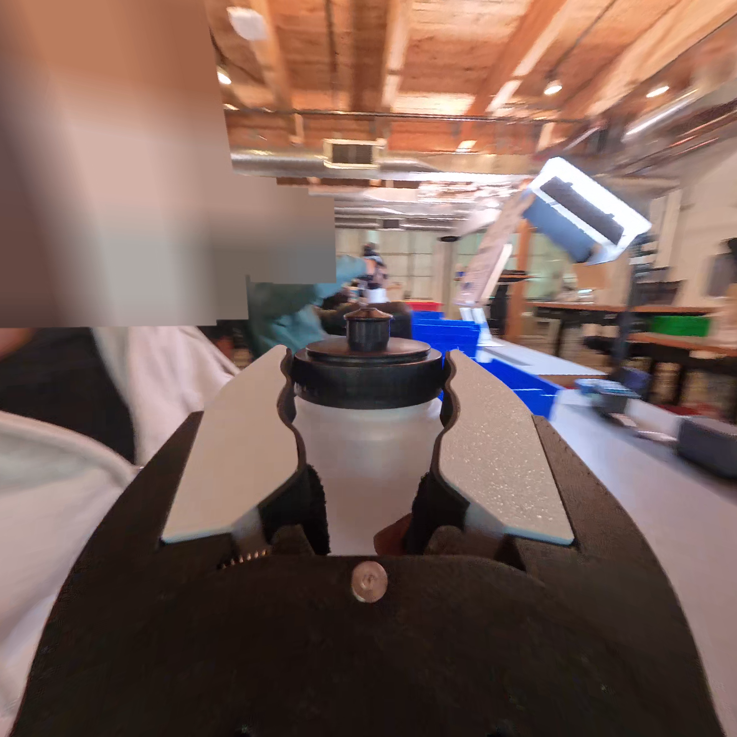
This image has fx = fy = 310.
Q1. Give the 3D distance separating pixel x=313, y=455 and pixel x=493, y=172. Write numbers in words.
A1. five thousand four hundred thirty-nine millimetres

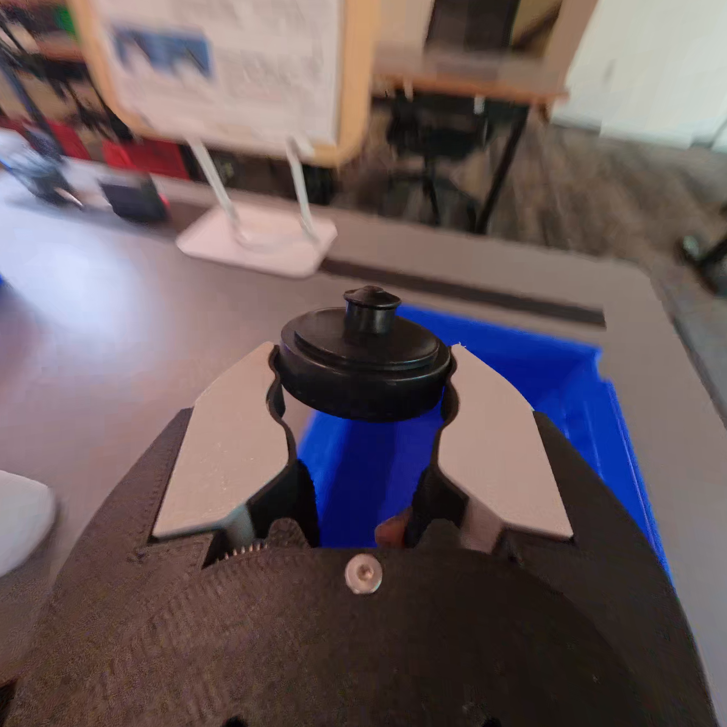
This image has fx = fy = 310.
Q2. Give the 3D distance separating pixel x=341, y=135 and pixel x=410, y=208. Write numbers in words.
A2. one thousand eight hundred ninety-two millimetres

